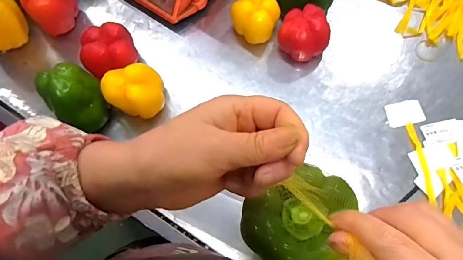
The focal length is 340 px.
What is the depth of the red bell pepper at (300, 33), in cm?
60.0
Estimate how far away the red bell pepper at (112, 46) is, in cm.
57.6
